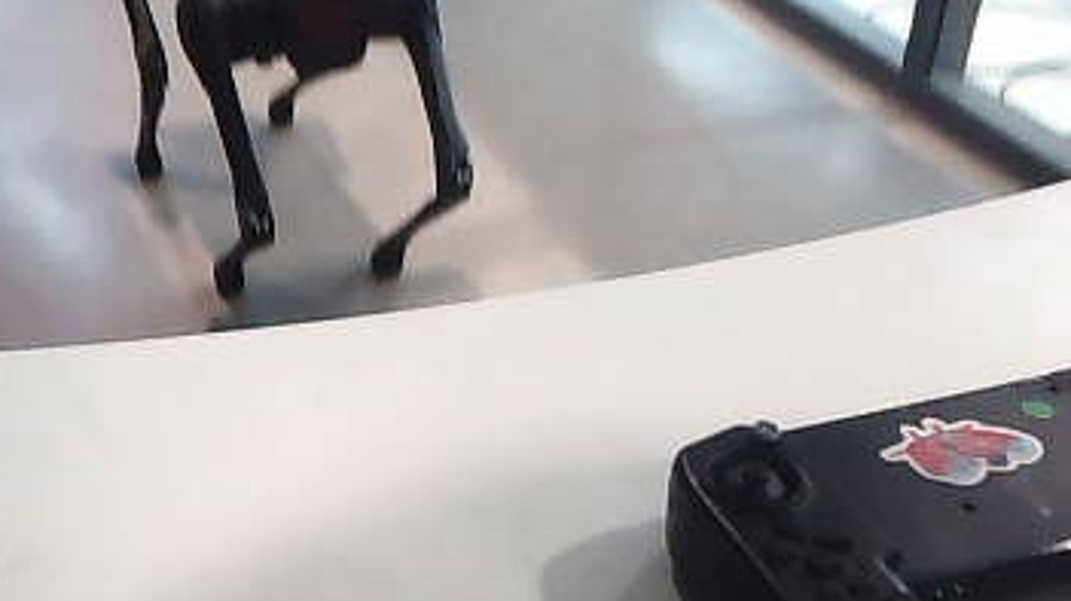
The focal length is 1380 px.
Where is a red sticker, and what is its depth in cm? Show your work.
Location: (953, 453)
Edges: (883, 448), (1038, 458)
Apparent size = sqrt((1038 - 883)**2 + (458 - 448)**2) = 155 px
True size ~ 4.8 cm
Distance = focal length * true size / apparent size = 1380 * 4.8 / 155 = 42.7 cm
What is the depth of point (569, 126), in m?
2.322
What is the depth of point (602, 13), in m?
2.715
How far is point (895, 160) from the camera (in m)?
2.201
